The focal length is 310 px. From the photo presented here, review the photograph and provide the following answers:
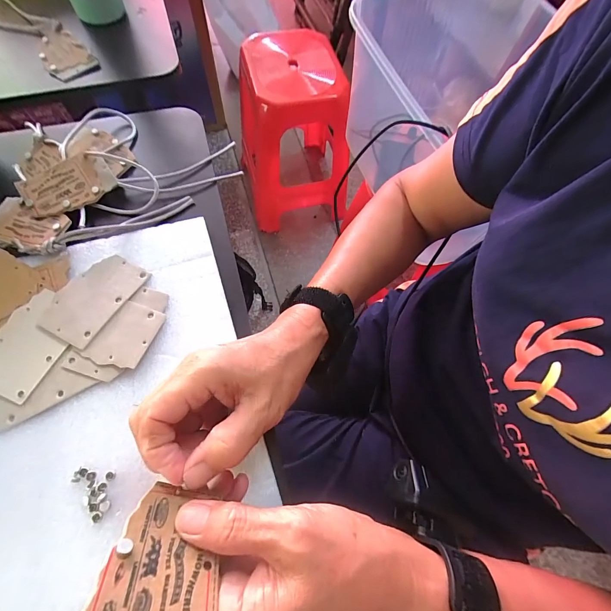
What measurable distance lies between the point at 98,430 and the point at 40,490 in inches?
1.98

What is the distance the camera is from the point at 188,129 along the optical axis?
1.283 feet

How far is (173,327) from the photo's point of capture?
271 millimetres

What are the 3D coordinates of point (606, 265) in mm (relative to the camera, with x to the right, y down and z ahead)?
(160, -21, 165)

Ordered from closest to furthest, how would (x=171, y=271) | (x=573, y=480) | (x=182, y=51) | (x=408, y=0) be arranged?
1. (x=573, y=480)
2. (x=171, y=271)
3. (x=408, y=0)
4. (x=182, y=51)

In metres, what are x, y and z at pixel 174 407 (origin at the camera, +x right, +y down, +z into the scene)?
(-0.075, 0.059, 0.178)

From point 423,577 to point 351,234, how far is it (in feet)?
0.845

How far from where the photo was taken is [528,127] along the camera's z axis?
199mm

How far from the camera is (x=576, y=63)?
163 mm

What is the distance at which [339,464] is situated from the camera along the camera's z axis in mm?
380

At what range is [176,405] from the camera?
17.9cm

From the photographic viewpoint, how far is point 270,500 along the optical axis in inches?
8.78

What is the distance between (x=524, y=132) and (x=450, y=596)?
0.281 m

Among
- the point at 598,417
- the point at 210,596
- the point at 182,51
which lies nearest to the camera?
the point at 210,596

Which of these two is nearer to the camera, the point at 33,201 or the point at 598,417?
the point at 598,417

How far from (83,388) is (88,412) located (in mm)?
20

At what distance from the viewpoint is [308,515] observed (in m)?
0.164

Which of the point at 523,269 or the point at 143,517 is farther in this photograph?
the point at 523,269

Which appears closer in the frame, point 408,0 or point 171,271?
point 171,271

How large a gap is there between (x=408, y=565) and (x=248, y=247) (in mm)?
1124

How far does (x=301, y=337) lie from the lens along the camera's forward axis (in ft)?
0.745

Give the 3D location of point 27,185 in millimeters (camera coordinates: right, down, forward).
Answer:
(-280, -121, 313)

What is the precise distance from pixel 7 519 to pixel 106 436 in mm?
76
